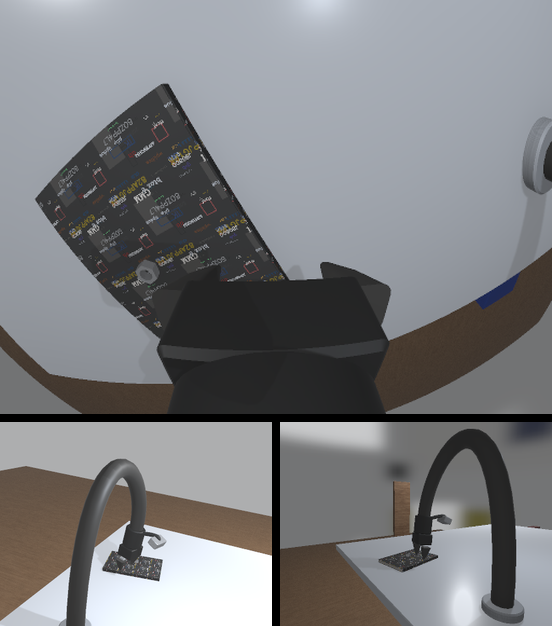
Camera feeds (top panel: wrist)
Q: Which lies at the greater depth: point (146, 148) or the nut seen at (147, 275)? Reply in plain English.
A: Between point (146, 148) and the nut seen at (147, 275), the greater distance from the camera belongs to the nut seen at (147, 275).
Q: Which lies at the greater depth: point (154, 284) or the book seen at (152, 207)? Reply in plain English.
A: Between point (154, 284) and the book seen at (152, 207), the greater distance from the camera belongs to point (154, 284).
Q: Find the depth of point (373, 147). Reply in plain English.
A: In camera coordinates, point (373, 147) has a depth of 17.0 centimeters.
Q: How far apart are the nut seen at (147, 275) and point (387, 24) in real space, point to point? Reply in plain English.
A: The distance separating the nut seen at (147, 275) and point (387, 24) is roughly 25.5 centimeters.
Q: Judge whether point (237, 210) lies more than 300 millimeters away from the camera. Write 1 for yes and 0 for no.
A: 0
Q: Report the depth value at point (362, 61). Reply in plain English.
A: Relative to the camera, point (362, 61) sits at a depth of 14.3 centimeters.
